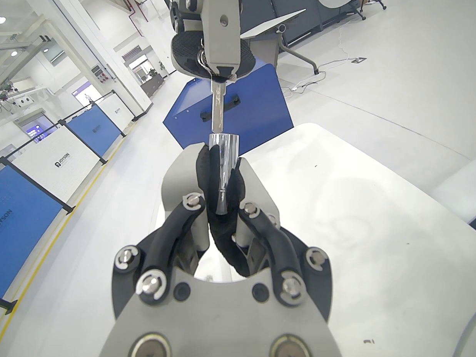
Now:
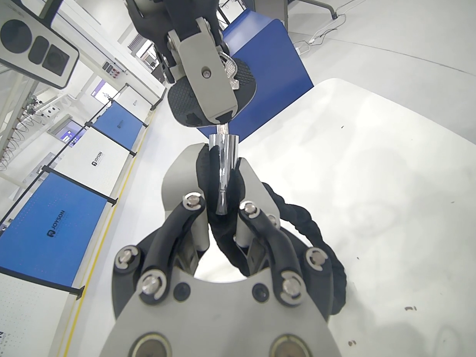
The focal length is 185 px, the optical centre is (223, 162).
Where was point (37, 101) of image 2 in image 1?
[13, 88]
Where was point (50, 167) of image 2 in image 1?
[8, 160]
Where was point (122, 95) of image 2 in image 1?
[106, 101]
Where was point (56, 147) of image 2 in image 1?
[19, 140]
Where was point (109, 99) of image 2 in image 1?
[90, 102]
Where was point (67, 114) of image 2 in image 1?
[40, 108]
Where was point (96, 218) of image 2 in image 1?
[45, 225]
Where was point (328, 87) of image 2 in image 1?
[305, 129]
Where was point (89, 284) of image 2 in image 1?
[23, 298]
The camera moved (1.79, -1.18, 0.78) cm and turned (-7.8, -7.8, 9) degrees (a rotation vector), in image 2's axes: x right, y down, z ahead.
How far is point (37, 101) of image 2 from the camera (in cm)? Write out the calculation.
Match in image 1: (13, 88)
Lens distortion: too large to triangulate
Depth by eye: about 453.6 cm
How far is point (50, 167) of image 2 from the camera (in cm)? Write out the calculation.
Match in image 1: (8, 160)
Lens distortion: too large to triangulate
Depth by eye: about 284.6 cm
